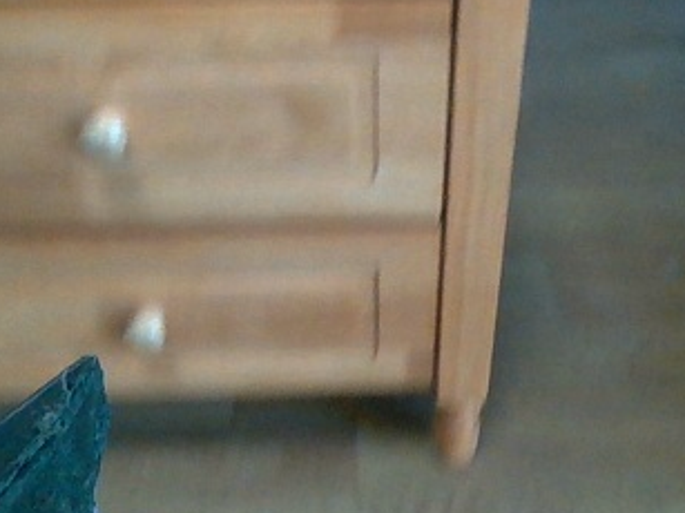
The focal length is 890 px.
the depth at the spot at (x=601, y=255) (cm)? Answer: 88.4 cm
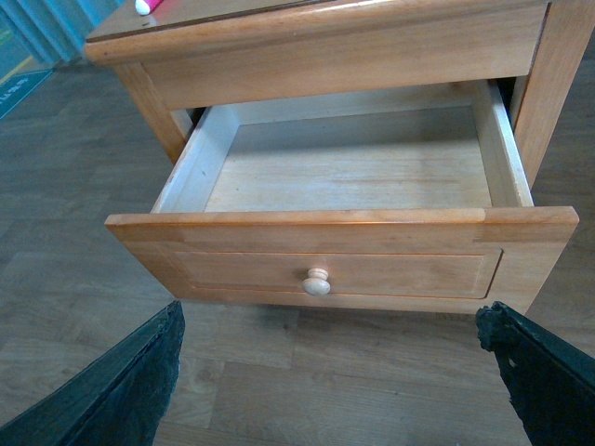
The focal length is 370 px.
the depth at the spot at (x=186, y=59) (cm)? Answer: 37.0 cm
